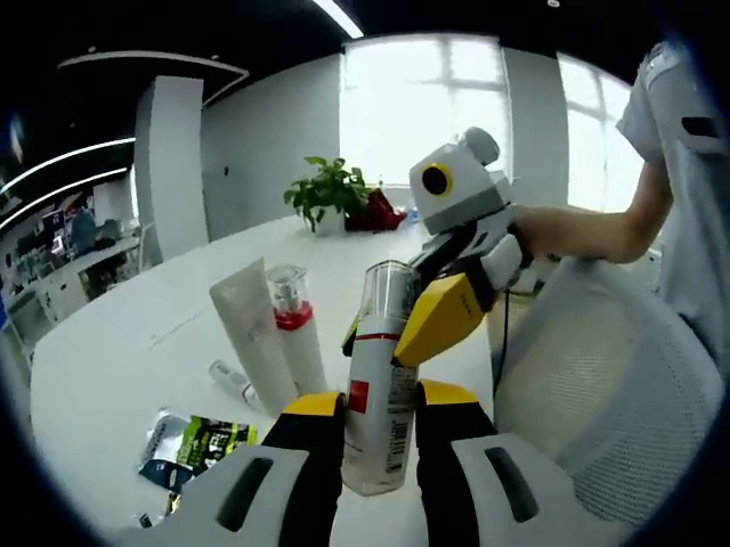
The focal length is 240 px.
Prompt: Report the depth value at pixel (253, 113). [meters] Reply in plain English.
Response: It's roughly 2.33 m from the lens.

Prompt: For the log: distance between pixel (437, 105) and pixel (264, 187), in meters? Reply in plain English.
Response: They're about 2.20 m apart.

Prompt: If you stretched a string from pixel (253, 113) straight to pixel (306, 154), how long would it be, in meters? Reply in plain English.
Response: I'd say 1.06 m.

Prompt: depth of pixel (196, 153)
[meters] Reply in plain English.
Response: It's roughly 2.10 m from the lens.

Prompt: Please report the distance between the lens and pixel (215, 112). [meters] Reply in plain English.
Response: It's about 2.42 m away.

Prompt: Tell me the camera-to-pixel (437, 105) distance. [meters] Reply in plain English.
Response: 1.90 m from the camera.

